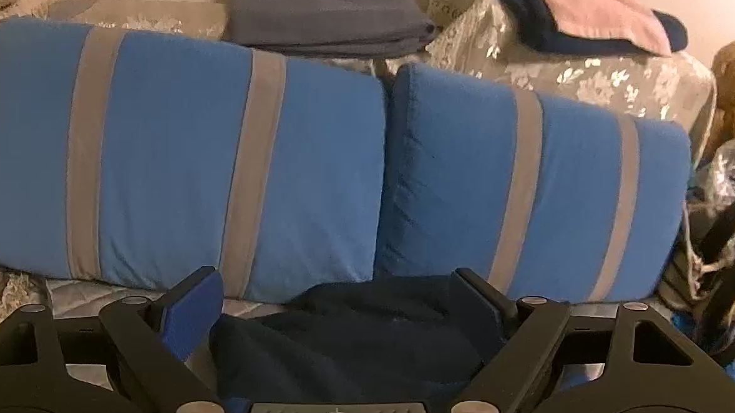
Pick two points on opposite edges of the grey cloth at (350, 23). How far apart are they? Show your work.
Physical size ≈ 31.1 cm
Edge pixels: (229, 9), (436, 33)
Size in the image = √((436 − 229)² + (33 − 9)²) = 208 px
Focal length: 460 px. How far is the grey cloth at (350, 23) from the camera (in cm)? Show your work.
Distance = focal length × physical size ÷ size in the image = 460 × 31.1 ÷ 208 = 68.8 cm
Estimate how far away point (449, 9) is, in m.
0.700
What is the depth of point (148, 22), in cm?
60.8
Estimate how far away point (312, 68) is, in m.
0.576
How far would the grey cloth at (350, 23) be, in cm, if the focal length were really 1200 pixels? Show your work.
Distance = focal length × physical size ÷ size in the image = 1200 × 31.1 ÷ 208 = 179.4 cm
